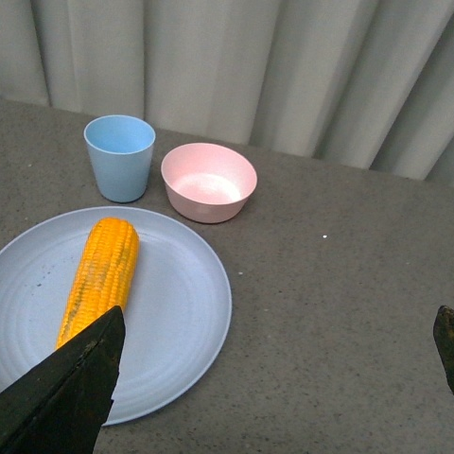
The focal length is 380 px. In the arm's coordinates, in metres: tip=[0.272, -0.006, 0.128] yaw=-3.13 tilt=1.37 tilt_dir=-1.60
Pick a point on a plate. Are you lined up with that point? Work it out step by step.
Plate: pixel (176, 312)
Where the gripper would land, going straight down: below the picture
Error right in the picture ≈ -0.030 m
Error up in the picture ≈ 0.161 m
Picture right, in the arm's axes = (cos(yaw), sin(yaw)) = (cos(-3.13), sin(-3.13)) = (-1.000, -0.012)
Picture up, in the arm's axes = (-sin(yaw), cos(yaw)) = (0.012, -1.000)
Move = error right * picture right + error up * picture up = -0.030 * (-1.000, -0.012) + 0.161 * (0.012, -1.000) = (0.032, -0.161) m
New position = tip + move = (0.272, -0.006) + (0.032, -0.161) = (0.304, -0.167) m
Length of the move = sqrt(0.032^2 + (-0.161)^2) = 0.164 m
Lined up (within 0.02 m)? 0.164 >= 0.02, so no
